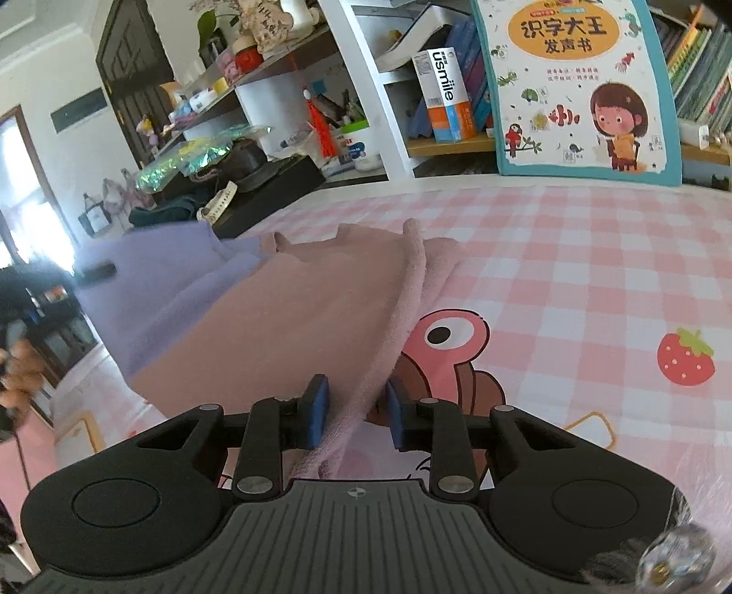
How much distance separates the camera from the picture book at (577, 82)? [m] Round it. Format: JSON
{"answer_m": 0.26}
Looking from the camera, how much further away is point (444, 279) than point (585, 294)? [m] Round it. Format: JSON
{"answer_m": 0.06}
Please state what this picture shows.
The picture shows a black gripper at a dusty-pink cloth on a pink-and-white checked table, with shelves of books and other items behind it.
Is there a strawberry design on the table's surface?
Yes, a red strawberry design is visible on the surface.
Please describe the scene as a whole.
A dusty-pink cloth with a lavender section is raised above a pink-and-white checked table decorated with cartoon designs, and a black gripper is in the foreground. Another dark device and part of a hand are visible at the left edge. White shelves holding books and assorted items stand behind the table, and bright light comes through an opening on the left.
is the checked tabletop at (572, 283) behind the point at (270, 183) depth-wise
Format: JSON
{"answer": false}
